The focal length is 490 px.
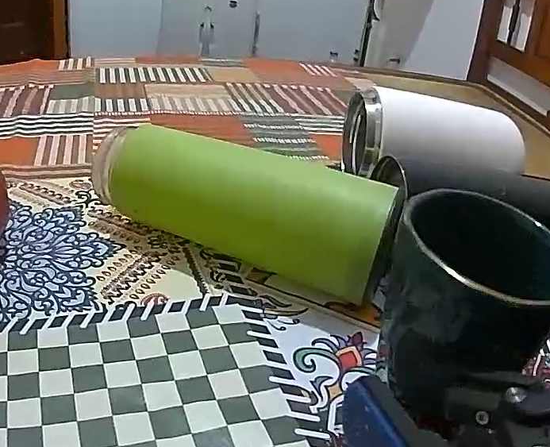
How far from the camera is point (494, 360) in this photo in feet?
0.488

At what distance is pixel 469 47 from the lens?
179.3 cm

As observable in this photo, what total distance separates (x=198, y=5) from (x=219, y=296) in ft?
5.507

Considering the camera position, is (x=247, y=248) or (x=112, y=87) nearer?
(x=247, y=248)

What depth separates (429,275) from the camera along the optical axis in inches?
5.97

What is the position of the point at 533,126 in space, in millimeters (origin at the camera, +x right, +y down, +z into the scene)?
(881, -322, 1448)

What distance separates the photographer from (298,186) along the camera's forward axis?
9.81 inches

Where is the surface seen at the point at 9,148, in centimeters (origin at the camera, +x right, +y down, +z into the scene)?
(-45.5, -13.8, 75.1)

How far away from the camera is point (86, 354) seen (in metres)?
0.206

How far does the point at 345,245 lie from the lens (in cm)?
23.4

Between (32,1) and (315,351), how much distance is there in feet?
8.713

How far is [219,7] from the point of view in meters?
1.707

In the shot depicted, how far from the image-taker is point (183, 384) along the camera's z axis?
202mm

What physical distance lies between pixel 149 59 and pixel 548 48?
4.259 feet

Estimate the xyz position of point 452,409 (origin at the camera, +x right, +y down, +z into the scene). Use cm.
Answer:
(6.0, 5.7, 14.2)

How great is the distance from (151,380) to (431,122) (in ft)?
0.832

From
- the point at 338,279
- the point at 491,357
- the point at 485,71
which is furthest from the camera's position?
the point at 485,71

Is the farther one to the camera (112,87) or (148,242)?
(112,87)

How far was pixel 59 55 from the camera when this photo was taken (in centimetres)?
191.6

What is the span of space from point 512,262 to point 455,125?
0.169 meters

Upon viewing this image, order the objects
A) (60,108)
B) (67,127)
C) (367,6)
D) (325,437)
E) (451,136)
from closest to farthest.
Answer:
(325,437) < (451,136) < (67,127) < (60,108) < (367,6)

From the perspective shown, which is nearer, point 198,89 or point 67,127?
point 67,127

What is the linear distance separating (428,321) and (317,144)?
805 mm
